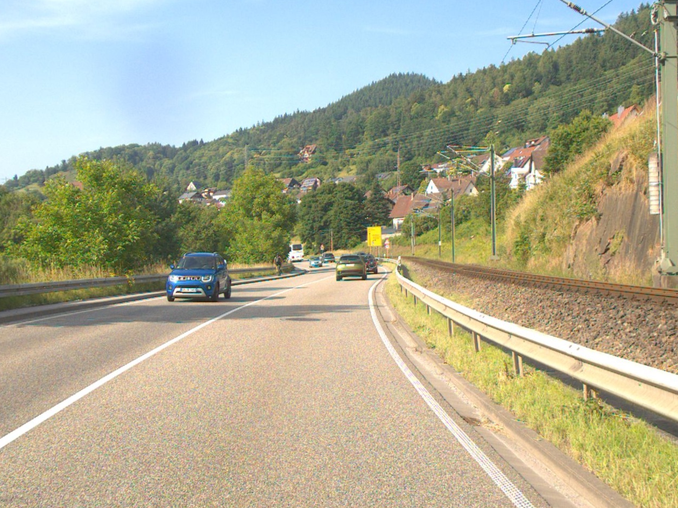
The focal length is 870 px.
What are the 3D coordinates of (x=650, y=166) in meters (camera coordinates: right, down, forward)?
(8.30, -2.23, 23.59)

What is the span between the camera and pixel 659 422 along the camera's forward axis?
23.3ft

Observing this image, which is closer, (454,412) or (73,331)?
(454,412)

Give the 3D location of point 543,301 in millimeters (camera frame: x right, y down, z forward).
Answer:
(3815, 849, 16447)

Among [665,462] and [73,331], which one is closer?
[665,462]

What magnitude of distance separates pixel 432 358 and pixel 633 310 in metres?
2.87

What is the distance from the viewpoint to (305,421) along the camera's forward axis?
25.7 feet

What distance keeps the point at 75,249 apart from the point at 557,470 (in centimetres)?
3085

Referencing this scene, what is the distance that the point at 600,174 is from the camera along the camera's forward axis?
31.8m

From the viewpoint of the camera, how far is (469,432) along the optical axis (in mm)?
7511

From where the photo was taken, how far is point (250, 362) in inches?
470

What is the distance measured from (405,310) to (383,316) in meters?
0.57

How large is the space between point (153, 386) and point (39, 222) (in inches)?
1123

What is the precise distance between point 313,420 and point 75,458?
239 centimetres

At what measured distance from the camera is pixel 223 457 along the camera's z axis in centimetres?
640

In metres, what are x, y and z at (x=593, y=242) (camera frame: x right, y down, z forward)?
(9.13, -0.41, 31.59)

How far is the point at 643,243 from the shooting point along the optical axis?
89.7ft

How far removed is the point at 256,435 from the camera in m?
7.18

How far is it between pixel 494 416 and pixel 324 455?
8.30 feet

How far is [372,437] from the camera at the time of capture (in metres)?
7.28

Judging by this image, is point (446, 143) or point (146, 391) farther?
point (446, 143)

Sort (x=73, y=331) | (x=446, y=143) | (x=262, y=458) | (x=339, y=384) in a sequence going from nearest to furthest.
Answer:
(x=262, y=458)
(x=339, y=384)
(x=73, y=331)
(x=446, y=143)

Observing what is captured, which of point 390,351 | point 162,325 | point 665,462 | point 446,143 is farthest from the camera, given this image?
point 446,143
